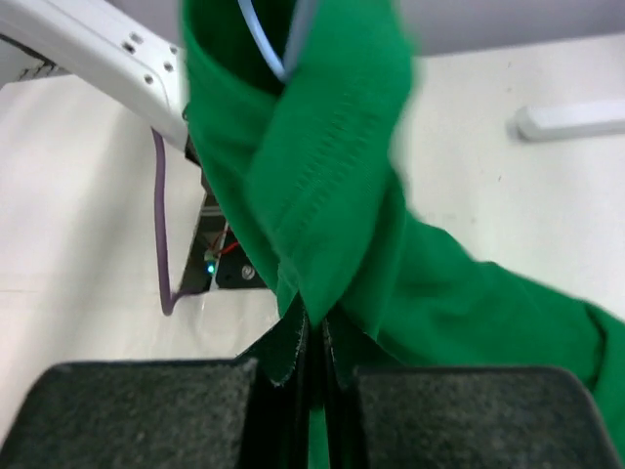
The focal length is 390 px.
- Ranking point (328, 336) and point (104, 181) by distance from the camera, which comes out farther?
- The farther one is point (104, 181).
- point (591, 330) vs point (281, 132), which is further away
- I'd go with point (591, 330).
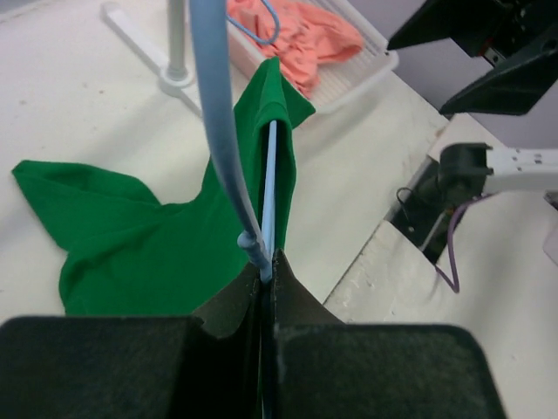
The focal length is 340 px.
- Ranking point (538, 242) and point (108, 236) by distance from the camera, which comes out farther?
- The farther one is point (538, 242).
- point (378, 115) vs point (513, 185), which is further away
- I'd go with point (378, 115).
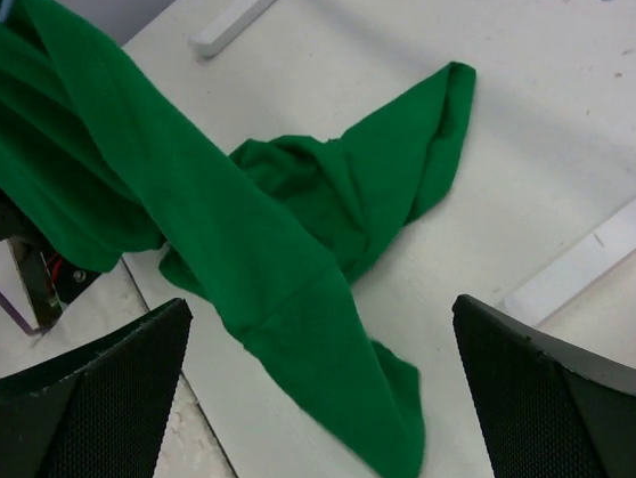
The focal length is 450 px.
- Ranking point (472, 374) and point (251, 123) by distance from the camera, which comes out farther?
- The farther one is point (251, 123).
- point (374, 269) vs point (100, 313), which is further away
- I'd go with point (100, 313).
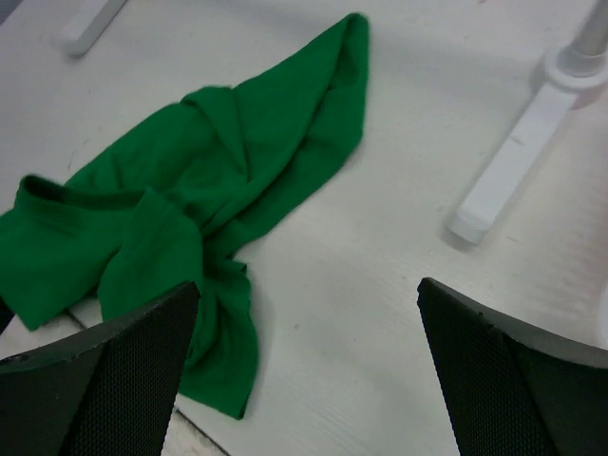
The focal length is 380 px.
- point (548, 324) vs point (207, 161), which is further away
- I'd go with point (207, 161).
